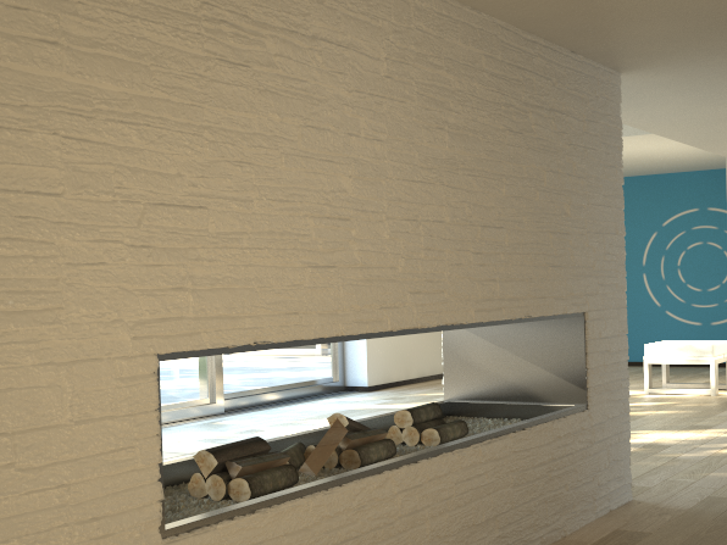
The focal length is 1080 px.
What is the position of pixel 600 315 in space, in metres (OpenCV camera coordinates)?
(1.02, 0.18, 4.67)

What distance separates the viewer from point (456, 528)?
11.5 ft

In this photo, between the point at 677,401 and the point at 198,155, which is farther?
the point at 677,401

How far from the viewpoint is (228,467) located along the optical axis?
10.1ft

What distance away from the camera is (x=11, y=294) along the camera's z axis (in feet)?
6.68

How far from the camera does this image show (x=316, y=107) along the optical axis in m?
2.91

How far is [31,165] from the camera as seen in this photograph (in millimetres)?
2089

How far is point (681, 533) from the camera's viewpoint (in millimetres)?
4265

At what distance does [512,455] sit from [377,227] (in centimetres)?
119

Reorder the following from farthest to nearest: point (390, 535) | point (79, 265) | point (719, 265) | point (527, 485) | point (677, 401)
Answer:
point (719, 265) > point (677, 401) > point (527, 485) > point (390, 535) > point (79, 265)

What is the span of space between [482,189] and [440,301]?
1.64 ft

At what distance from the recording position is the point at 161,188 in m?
2.39

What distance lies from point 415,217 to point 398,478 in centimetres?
80

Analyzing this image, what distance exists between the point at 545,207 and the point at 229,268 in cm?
194

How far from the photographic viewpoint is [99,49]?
7.39ft

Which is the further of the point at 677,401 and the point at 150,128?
the point at 677,401

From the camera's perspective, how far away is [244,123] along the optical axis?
2.66m

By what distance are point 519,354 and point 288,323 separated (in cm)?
213

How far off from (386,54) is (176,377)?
5679 mm

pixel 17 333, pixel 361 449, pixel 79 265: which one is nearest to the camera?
pixel 17 333

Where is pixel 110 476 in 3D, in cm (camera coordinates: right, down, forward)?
(-53, 43, 224)

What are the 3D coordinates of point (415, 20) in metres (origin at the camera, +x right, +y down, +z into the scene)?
(0.16, -0.78, 3.38)

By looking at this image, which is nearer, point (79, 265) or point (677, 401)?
point (79, 265)
